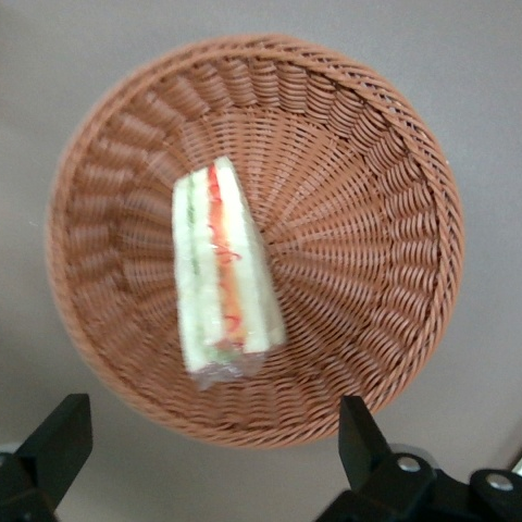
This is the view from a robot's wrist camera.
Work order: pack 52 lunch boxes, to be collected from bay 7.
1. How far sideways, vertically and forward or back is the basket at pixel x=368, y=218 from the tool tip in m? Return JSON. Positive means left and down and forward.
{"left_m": -0.103, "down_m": -0.062, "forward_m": 0.169}
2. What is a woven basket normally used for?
Holding or carrying things
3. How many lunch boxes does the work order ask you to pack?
The work order asks for 52 lunch boxes.
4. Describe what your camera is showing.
A wrapped sandwich lies in a round woven basket on a plain grey surface, with two black gripper fingers at the bottom edge.
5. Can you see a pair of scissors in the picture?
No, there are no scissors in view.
